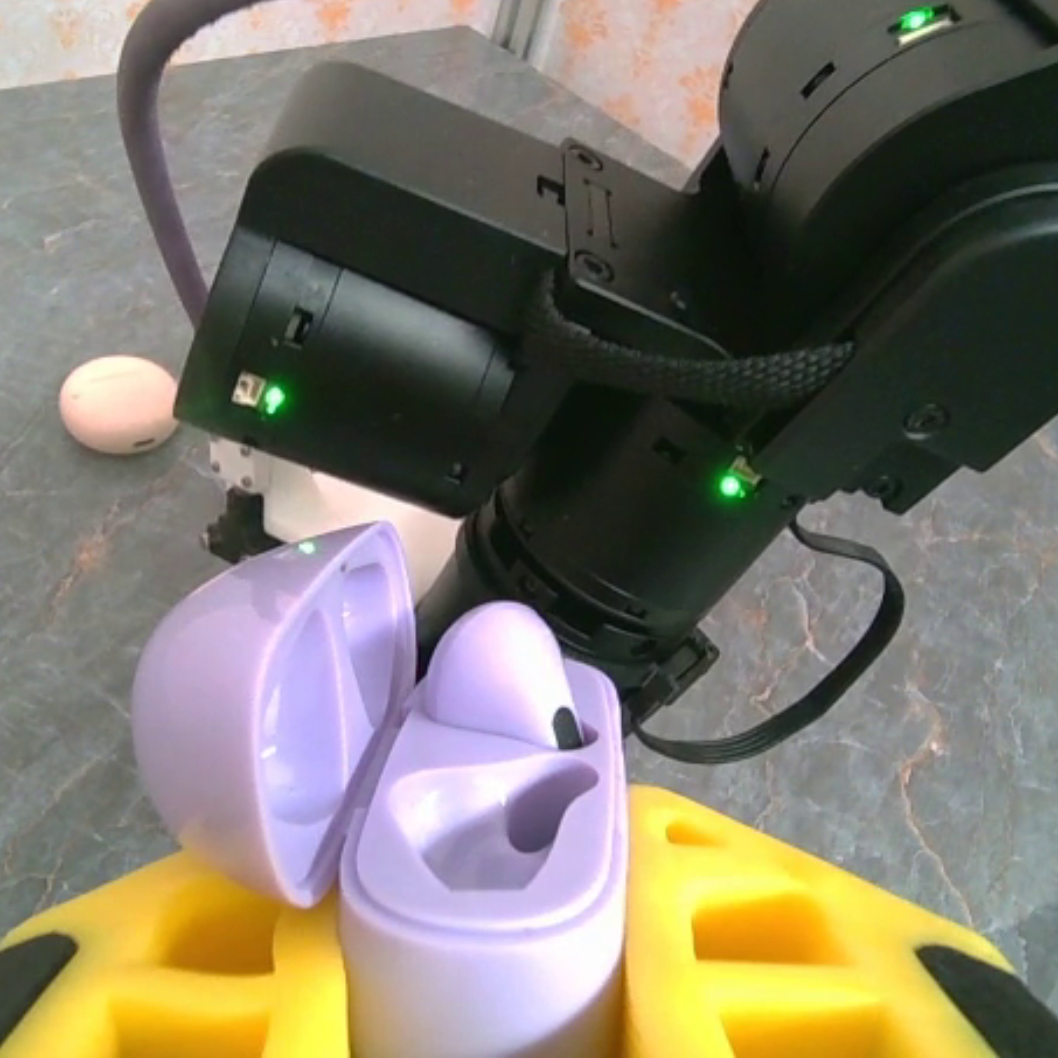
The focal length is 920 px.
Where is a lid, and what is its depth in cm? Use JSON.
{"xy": [274, 678], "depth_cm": 6.2}
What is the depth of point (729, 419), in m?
0.163
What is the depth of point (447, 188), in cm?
14.5
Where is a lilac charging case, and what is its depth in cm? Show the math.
Pixel: (295, 764)
Edges: (148, 790), (624, 790)
Size in the image = 624 - 148 = 476 px
True size ≈ 3.6 cm
Depth = focal length · true size / size in the image = 920 · 3.6 / 476 = 7.0 cm
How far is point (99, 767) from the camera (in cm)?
30.2
